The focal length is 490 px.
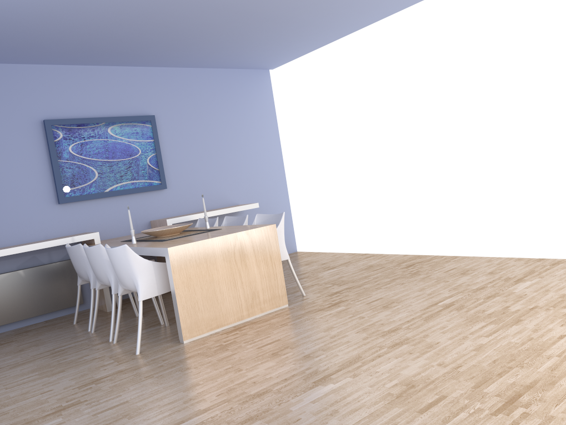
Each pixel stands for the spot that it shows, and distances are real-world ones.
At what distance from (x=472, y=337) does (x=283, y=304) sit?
173cm

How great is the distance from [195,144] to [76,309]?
100 inches

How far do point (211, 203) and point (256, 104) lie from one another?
1.60 metres

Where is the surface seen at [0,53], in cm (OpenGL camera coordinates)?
(-272, 153, -475)

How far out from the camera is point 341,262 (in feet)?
19.3

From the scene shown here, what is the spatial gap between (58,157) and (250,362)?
3.51 meters

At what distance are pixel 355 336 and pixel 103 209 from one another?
3.60 meters

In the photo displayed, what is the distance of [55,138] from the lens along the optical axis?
17.3ft

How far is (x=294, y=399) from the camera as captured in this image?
243cm

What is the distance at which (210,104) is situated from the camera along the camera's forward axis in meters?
6.55

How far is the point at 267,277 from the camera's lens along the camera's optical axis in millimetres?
4114

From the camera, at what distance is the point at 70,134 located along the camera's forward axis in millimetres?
5370

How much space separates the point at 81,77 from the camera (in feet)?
18.2

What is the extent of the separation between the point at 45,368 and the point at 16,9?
108 inches

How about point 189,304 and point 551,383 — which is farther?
point 189,304

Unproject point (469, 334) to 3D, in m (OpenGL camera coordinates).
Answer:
(1.11, -0.72, -2.94)

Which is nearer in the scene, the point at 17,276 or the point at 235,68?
the point at 17,276

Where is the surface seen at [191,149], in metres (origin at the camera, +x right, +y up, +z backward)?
(-1.17, 0.81, -6.35)

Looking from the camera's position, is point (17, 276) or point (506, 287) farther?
point (17, 276)

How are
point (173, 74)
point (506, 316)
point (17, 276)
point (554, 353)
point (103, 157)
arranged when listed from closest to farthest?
point (554, 353) → point (506, 316) → point (17, 276) → point (103, 157) → point (173, 74)

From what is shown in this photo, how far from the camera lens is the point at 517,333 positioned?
283 centimetres

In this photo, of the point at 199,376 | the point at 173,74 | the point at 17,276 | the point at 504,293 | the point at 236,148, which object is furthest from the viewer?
the point at 236,148

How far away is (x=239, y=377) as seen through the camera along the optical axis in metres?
2.81
